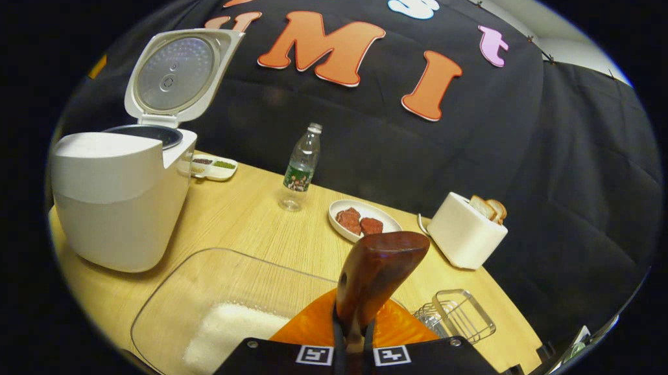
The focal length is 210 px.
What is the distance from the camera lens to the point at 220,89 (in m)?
0.556

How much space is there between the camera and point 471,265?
406 millimetres

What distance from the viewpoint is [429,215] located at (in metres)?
0.754

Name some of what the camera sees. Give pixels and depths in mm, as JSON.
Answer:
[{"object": "wooden table", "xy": [240, 214], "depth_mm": 404}, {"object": "wooden spoon", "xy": [377, 269], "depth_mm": 73}, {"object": "rice container", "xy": [221, 311], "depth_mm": 175}]

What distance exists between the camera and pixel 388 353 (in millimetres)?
54

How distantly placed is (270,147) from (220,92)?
0.980 ft

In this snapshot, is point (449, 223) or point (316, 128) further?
point (449, 223)

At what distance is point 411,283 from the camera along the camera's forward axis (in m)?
0.333

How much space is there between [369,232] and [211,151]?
618mm

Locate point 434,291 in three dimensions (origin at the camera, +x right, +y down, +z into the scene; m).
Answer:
(0.192, 0.227, 0.322)

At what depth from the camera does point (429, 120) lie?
615mm

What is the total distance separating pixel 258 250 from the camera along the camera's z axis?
32.2 cm

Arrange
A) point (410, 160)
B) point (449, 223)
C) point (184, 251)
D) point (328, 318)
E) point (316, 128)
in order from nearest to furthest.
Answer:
point (328, 318)
point (184, 251)
point (316, 128)
point (449, 223)
point (410, 160)

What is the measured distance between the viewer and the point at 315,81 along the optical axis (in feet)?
1.884

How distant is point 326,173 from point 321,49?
479 millimetres

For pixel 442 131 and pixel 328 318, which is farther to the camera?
pixel 442 131

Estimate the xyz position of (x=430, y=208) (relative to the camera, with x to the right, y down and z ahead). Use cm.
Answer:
(37.5, 9.1, 74.2)

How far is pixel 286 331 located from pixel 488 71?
0.973m
